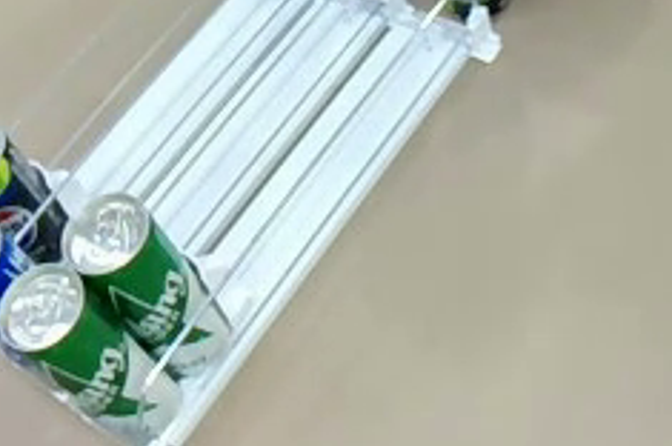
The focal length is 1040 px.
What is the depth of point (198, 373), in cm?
62.6
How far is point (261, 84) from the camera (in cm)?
76.9
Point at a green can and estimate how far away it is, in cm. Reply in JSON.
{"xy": [132, 264], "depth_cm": 52.9}
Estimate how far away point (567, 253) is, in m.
0.642
